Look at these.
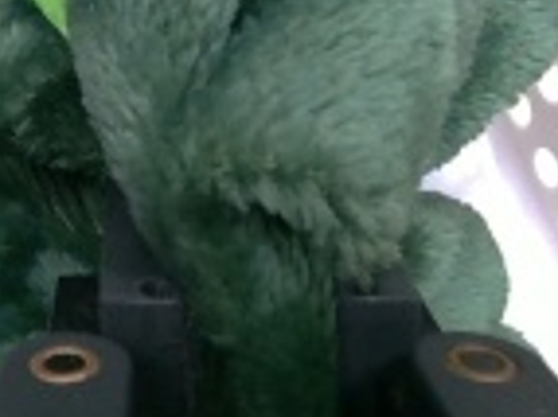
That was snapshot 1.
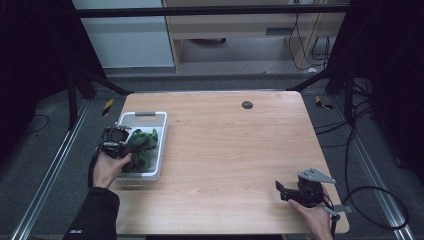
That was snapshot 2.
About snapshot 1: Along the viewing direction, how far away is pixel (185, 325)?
3.2 in.

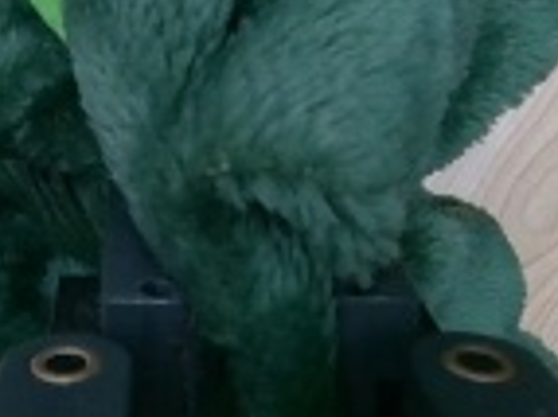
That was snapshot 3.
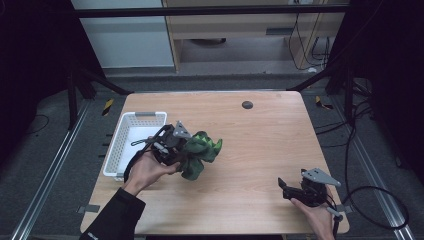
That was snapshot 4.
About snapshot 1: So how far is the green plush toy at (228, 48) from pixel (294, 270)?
0.9 in.

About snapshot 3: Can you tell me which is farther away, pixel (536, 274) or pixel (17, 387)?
Pixel (536, 274).

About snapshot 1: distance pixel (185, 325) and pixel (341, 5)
1.3 in.

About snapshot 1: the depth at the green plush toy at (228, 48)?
3.2 in.

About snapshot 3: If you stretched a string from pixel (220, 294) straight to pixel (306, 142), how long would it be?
0.7 in.

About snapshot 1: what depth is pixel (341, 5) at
3.1 in.

